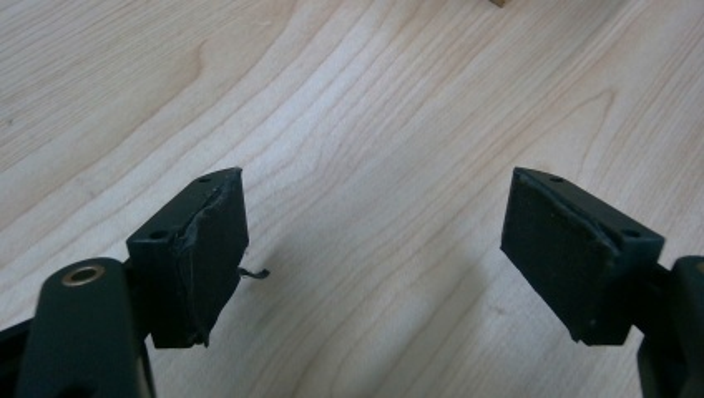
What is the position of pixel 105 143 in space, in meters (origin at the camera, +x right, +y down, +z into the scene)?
(-0.087, -0.020, 0.127)

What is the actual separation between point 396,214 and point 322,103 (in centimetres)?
5.1

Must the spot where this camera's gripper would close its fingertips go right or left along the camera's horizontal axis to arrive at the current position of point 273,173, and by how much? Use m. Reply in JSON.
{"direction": "left", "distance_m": 0.037}

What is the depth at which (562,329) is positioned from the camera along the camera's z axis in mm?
106

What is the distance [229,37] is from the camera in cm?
14.8

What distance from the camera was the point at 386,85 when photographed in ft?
0.461

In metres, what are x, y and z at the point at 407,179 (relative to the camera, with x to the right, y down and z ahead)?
(0.019, -0.007, 0.124)

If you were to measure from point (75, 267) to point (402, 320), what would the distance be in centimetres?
8.1

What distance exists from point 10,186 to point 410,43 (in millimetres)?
154

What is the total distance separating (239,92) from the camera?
0.137 metres

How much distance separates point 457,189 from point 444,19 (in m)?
0.082

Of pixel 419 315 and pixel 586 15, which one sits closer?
pixel 419 315

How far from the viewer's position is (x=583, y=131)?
0.442 feet

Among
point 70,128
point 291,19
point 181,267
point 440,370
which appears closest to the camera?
point 181,267

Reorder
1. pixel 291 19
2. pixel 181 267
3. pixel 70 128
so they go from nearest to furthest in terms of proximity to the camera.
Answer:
pixel 181 267 < pixel 70 128 < pixel 291 19

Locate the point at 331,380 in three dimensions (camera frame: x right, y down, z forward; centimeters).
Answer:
(-0.6, 5.0, 9.9)

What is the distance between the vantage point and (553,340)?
0.105m

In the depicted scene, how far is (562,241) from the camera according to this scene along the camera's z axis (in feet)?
0.256

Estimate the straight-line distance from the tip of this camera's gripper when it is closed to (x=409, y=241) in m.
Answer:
0.015

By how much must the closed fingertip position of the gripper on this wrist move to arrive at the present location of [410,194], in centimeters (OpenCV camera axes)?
(1.0, -0.3, 1.1)

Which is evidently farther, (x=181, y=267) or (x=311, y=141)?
(x=311, y=141)

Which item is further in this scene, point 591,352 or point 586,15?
point 586,15

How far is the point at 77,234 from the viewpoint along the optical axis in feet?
0.372

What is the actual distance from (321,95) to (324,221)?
0.051 meters

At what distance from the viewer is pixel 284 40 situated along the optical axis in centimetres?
14.8

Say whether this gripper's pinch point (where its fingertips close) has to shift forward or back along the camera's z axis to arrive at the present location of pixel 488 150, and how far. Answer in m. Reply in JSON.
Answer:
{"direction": "forward", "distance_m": 0.019}

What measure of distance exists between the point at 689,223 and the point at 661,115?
45 mm
